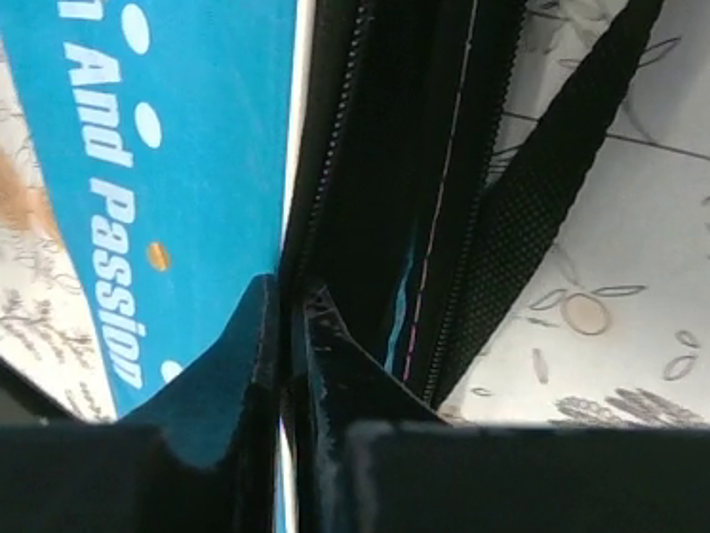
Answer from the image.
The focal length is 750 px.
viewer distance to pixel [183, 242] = 0.18 m
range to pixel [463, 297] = 0.15 m
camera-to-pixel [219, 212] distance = 0.16 m
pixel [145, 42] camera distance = 0.15 m
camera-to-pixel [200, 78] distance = 0.15 m
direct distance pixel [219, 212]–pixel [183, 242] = 0.02 m
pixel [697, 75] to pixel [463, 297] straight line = 0.06 m
